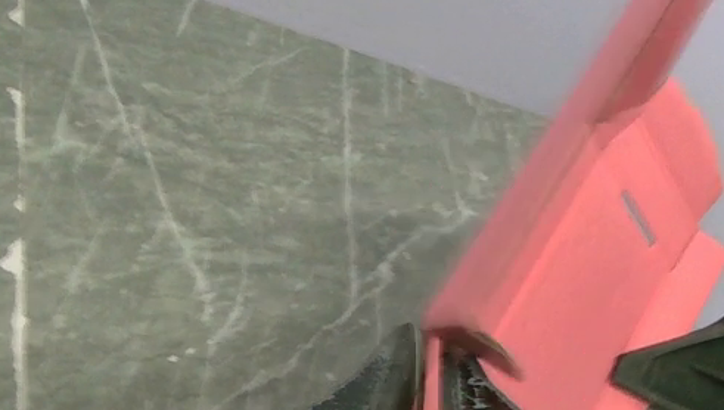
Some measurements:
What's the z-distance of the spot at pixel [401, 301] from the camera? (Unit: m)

0.467 m

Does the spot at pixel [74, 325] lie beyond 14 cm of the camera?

yes

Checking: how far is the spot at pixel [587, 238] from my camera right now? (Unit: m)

0.253 m

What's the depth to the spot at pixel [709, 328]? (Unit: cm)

26.5 cm

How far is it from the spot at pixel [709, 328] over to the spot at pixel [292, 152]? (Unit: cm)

34.0 cm

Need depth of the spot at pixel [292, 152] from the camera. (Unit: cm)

51.6 cm

